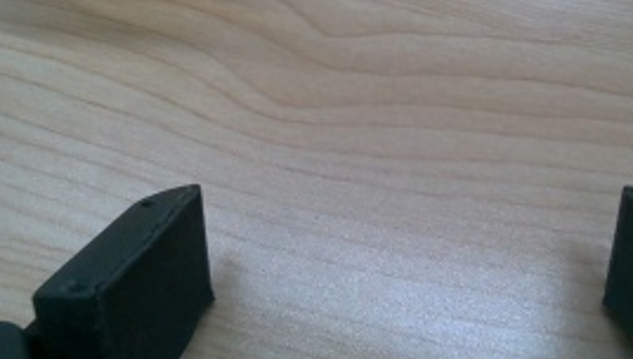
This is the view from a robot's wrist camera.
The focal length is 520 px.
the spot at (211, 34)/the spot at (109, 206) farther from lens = the spot at (211, 34)
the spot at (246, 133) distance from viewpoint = 12.4 centimetres
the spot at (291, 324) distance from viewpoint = 10.1 centimetres
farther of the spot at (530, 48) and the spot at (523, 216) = the spot at (530, 48)
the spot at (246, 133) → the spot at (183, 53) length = 3.2 centimetres
